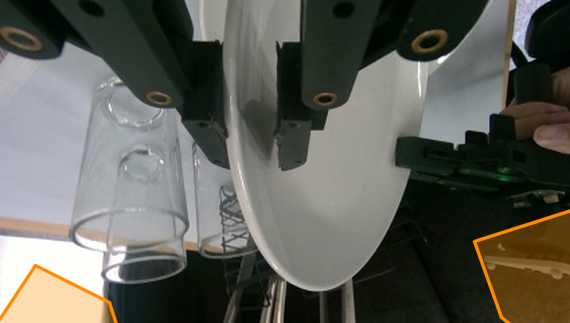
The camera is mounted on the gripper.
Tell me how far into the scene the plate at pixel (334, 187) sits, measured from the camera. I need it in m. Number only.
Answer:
0.185
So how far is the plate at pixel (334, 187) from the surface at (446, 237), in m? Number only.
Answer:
1.043
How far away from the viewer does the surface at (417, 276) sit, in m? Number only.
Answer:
1.061
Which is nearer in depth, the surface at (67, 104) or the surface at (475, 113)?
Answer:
surface at (67, 104)
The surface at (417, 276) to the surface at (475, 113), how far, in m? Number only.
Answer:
0.857
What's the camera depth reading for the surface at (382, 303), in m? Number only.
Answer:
1.075
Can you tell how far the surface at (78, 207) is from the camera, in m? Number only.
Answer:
0.152
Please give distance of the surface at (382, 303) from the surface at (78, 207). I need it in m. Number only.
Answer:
1.147
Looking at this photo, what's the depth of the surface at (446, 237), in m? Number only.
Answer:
1.038
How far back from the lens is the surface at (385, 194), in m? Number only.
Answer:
0.215
